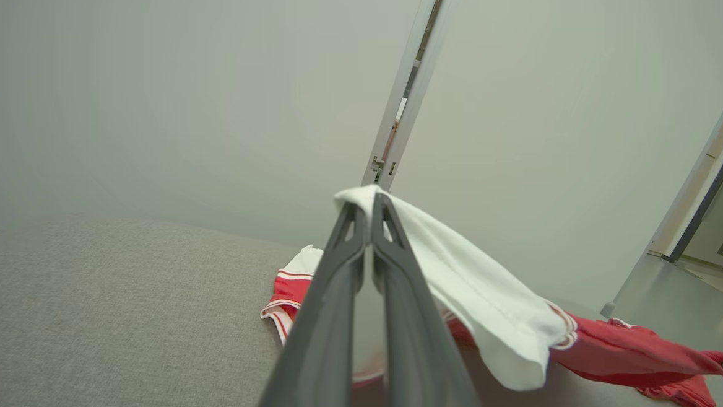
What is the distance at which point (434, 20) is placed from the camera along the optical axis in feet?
2.209

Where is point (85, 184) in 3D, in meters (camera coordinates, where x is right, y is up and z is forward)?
(-0.650, 0.043, 0.679)

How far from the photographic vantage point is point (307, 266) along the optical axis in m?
0.437

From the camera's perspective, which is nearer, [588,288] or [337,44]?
[337,44]

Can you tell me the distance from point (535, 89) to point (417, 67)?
1.053 feet

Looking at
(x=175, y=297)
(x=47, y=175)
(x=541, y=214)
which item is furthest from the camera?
(x=541, y=214)

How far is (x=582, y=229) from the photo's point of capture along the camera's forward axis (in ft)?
3.116

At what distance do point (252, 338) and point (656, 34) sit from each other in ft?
3.815

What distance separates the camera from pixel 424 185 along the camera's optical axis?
2.674ft

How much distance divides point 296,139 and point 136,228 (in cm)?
39.0

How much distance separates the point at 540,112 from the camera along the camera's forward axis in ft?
2.581

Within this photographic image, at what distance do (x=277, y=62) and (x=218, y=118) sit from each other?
182 mm

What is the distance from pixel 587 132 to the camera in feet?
2.721

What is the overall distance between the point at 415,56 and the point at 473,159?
0.310m

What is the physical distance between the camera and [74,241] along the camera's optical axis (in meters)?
0.354

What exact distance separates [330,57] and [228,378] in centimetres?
62.3

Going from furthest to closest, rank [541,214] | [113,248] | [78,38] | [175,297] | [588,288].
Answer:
[588,288] > [541,214] > [78,38] > [113,248] > [175,297]

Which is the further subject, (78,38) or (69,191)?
(69,191)

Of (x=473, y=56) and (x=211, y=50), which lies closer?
(x=211, y=50)

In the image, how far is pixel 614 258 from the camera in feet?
3.327

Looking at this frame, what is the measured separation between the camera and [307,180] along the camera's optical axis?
757mm

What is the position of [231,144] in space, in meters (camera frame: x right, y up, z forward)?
(-0.305, 0.140, 0.696)

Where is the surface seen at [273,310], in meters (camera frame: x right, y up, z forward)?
(-0.097, -0.118, 0.340)
